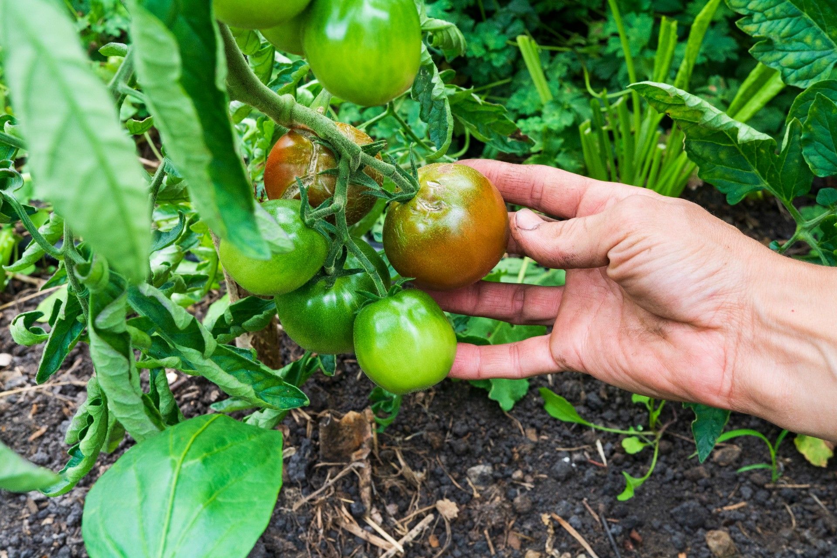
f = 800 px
Now find how far the point at (x=231, y=441) is from the green tomato located at (x=329, y=307). Answer in inches. Roughly is fine.
around 3 inches
Distance from camera: which is greater, the tomato leaf located at (x=83, y=440) or the large green leaf located at (x=731, y=147)?
the large green leaf
What distance is the green tomato located at (x=329, y=307) from the camera at (inches)? Roughly is fine.
around 14 inches
